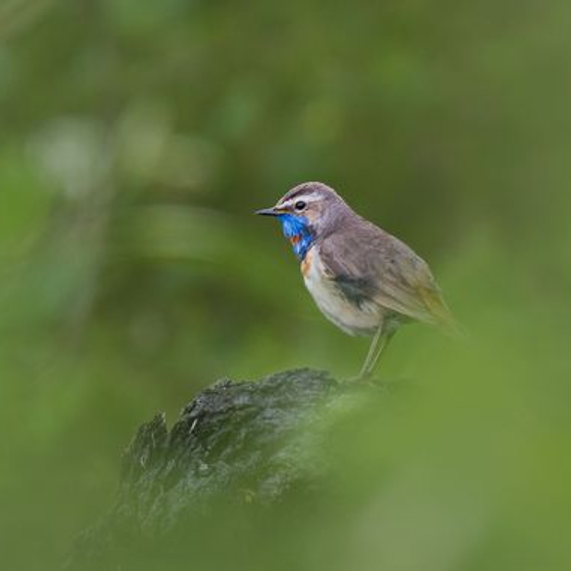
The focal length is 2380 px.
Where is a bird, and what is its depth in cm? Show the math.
Location: (358, 269)
Edges: (284, 194), (459, 334)
Span in the image = sqrt((459 - 284)**2 + (334 - 194)**2) = 224 px
Real span ~ 11.7 cm
Distance = focal length * real span / span in the image = 2380 * 11.7 / 224 = 124.3 cm
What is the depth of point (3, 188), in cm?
118.7
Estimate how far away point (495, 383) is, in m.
0.593
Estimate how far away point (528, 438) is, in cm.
58.5
